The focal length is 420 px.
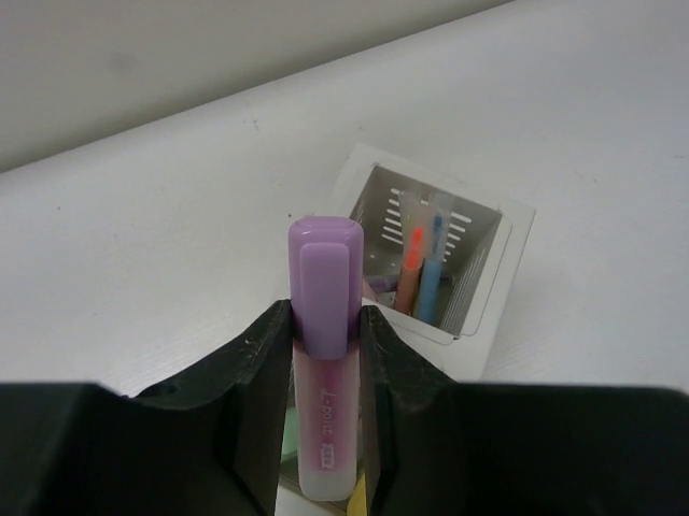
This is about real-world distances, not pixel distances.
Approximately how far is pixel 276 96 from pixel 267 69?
2.9 cm

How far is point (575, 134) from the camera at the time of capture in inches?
15.57

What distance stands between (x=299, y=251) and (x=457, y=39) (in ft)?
1.344

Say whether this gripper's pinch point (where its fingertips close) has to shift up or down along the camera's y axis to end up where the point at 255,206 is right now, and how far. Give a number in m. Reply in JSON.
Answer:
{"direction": "up", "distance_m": 0.068}

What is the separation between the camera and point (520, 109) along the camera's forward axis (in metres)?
0.407

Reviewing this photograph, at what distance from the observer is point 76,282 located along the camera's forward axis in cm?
34.8

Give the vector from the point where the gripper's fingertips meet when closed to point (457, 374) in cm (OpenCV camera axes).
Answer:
(5.9, 3.4, 4.4)

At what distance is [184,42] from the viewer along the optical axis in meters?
0.355

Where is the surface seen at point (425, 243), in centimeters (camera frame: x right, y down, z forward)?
(4.8, -1.2, 23.5)

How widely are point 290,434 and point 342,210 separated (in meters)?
0.113

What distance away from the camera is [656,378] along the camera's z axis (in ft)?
1.030

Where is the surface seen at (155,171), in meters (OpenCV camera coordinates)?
(-0.170, -0.086, 0.386)

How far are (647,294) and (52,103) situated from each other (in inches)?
20.50

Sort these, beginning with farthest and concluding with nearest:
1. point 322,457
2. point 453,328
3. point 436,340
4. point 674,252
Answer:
point 674,252 > point 453,328 > point 436,340 > point 322,457

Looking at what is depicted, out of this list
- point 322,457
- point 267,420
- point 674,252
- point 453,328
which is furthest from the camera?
point 674,252

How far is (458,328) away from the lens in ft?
0.697

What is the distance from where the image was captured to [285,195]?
375 millimetres

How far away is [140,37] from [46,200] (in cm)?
16.8

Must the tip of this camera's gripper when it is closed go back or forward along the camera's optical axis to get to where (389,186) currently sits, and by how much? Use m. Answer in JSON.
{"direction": "forward", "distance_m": 0.091}

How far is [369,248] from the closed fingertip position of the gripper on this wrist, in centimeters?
17.8

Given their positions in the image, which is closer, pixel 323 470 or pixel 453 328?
pixel 323 470

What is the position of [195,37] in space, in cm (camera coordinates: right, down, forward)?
(-12.3, -19.4, 35.5)

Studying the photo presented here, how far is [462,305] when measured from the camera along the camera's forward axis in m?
0.230

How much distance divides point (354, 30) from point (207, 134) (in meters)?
0.180

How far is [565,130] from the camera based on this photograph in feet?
1.305

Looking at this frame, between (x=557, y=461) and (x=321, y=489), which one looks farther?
(x=321, y=489)

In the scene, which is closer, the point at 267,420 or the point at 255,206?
the point at 267,420
